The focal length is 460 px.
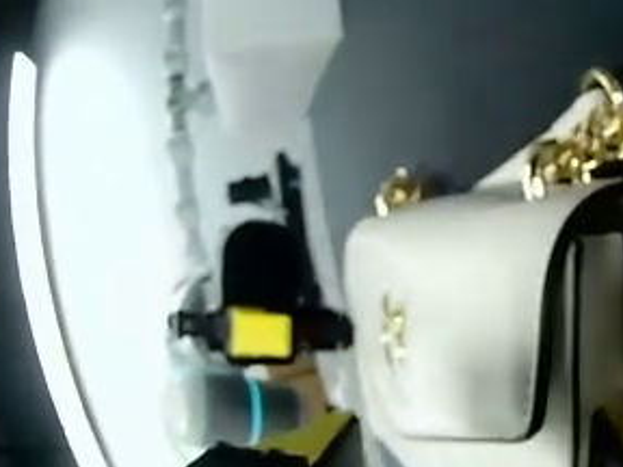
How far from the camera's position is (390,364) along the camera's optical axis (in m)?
0.183

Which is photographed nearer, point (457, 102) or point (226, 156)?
point (457, 102)

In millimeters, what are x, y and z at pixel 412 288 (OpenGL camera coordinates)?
(34, -19, -153)

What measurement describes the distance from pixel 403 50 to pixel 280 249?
193 millimetres

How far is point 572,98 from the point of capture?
0.131 meters

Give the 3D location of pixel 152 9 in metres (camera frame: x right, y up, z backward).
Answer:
(-1.241, 1.505, -2.854)

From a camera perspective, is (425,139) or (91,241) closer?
(425,139)

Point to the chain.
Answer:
(582,139)

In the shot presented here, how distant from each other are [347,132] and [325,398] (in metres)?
2.387

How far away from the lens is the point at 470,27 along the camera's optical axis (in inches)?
7.56

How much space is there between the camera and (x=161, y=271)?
2.835 meters

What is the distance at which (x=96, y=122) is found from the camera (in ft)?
9.258

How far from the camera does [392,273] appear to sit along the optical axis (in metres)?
0.173

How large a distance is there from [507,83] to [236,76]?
1.318 feet

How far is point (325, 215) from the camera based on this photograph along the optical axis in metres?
0.726

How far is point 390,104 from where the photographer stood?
327 millimetres

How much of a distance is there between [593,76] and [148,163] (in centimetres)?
300.4

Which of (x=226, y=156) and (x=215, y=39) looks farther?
(x=226, y=156)
